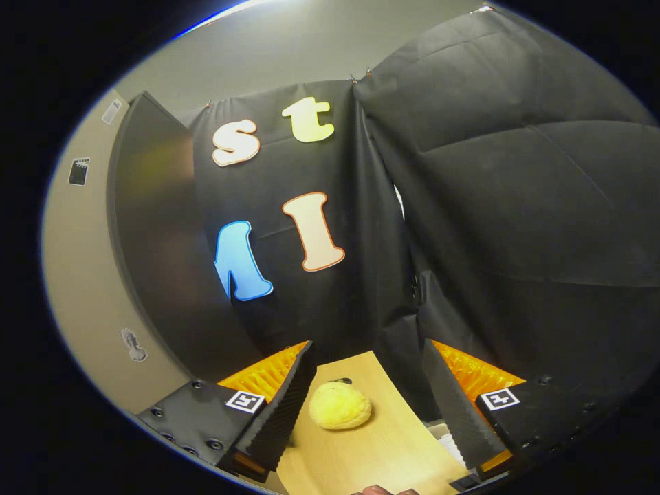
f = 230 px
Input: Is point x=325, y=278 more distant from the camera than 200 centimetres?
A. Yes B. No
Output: B. No
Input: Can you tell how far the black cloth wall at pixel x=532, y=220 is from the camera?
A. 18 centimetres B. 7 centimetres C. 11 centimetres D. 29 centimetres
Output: D. 29 centimetres
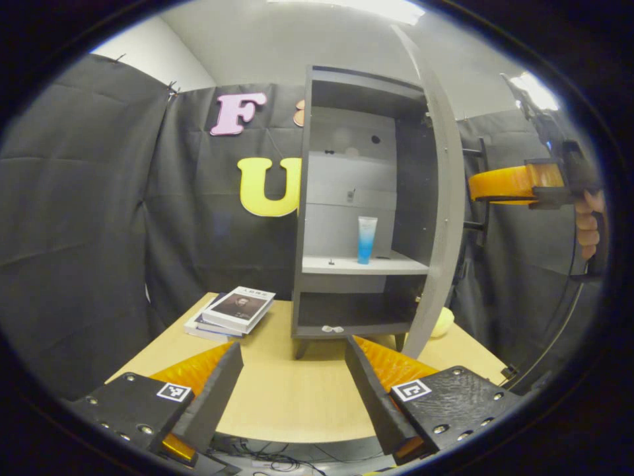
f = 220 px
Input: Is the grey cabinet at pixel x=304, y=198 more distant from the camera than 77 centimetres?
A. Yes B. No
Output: B. No
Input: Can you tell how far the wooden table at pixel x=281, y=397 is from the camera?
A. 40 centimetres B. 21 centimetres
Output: A. 40 centimetres
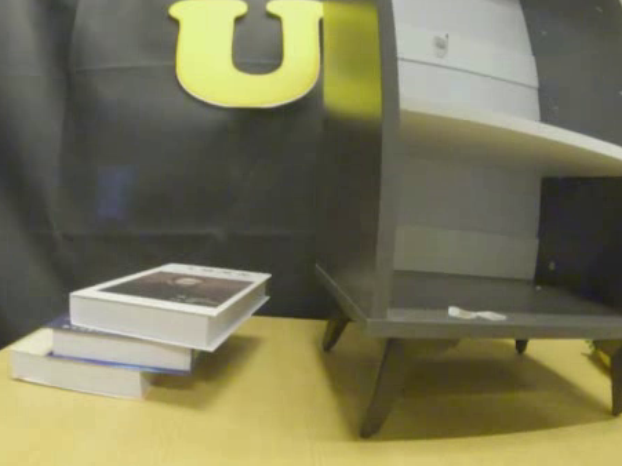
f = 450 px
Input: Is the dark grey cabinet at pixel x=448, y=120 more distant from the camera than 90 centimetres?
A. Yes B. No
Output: B. No
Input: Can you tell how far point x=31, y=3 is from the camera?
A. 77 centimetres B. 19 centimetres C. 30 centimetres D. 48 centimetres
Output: A. 77 centimetres
